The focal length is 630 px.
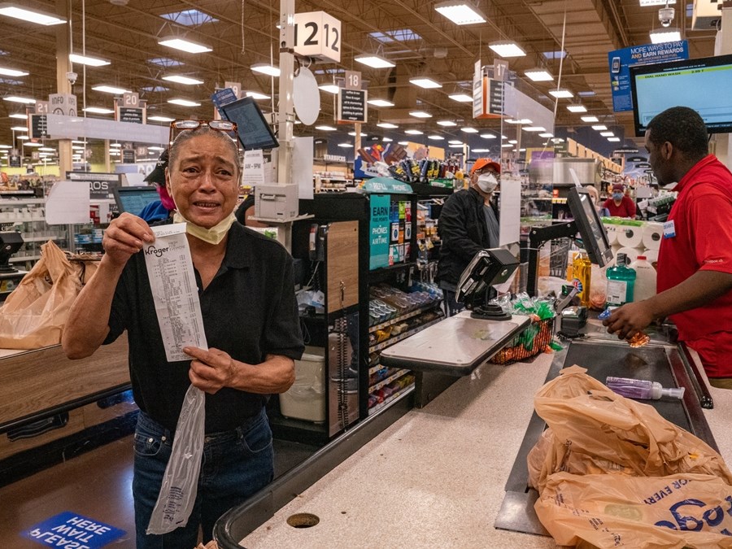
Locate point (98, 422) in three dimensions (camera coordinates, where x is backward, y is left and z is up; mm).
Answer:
(-4292, 1834, -1013)

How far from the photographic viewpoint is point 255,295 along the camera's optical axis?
163 centimetres

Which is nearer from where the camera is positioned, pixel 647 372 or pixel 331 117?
pixel 647 372

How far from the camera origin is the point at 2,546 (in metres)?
3.06

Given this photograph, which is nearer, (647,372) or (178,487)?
(178,487)

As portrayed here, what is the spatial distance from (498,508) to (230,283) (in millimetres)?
843

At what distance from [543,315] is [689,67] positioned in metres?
1.38

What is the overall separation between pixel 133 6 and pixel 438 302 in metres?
11.1

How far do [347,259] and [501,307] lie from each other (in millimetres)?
1762

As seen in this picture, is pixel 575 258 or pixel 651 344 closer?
pixel 651 344

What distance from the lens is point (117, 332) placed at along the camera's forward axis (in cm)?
157

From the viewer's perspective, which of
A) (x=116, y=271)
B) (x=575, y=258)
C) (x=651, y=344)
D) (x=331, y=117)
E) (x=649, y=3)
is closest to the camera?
(x=116, y=271)

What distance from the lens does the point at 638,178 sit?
46.5 ft

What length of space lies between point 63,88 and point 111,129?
3568mm

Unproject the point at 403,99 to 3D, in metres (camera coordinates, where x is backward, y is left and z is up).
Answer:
(-20.54, -1.24, 5.75)

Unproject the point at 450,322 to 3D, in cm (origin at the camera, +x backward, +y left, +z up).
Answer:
(-262, -35, -20)

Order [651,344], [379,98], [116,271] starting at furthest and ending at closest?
[379,98] → [651,344] → [116,271]

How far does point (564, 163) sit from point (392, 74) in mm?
9938

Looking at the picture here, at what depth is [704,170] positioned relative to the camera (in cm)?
221

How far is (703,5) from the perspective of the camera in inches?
140

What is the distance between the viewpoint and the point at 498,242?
542 centimetres

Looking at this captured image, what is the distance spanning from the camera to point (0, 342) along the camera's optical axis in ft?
9.28

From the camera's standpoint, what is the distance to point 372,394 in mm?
4773
